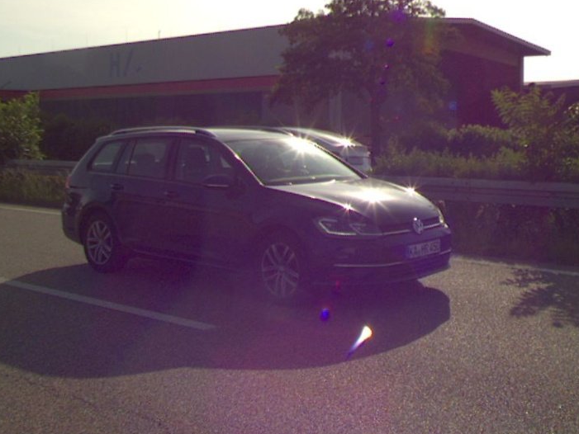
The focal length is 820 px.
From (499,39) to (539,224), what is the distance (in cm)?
5731

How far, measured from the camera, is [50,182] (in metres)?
9.26

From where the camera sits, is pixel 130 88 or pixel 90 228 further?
pixel 130 88

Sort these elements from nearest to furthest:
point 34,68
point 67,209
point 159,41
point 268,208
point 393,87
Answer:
point 268,208 < point 67,209 < point 393,87 < point 159,41 < point 34,68

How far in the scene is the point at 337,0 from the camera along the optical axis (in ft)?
130

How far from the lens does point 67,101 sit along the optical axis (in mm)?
76069

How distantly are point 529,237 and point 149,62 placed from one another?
197ft

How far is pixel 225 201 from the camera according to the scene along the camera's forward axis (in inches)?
318

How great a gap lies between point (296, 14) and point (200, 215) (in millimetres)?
32344

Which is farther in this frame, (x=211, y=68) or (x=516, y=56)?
(x=516, y=56)

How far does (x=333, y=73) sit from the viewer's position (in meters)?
36.0

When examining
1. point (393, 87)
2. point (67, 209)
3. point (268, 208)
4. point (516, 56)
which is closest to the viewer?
point (268, 208)

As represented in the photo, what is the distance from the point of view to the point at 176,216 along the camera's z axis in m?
7.89

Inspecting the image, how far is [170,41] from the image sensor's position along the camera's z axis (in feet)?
213

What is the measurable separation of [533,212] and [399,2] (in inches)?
1160

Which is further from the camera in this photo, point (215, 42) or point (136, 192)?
point (215, 42)

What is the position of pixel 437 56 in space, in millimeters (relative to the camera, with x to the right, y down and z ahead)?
(7343, -7736, 39925)

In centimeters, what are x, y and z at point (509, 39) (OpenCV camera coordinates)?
(1754, -1375, 6347)

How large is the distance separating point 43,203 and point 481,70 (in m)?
68.1

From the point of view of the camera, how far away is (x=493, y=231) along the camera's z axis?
10.3 m

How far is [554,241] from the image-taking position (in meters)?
9.70

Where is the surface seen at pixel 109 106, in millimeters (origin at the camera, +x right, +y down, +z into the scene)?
(-15275, -9274, 71497)

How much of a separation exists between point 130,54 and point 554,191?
6236 centimetres
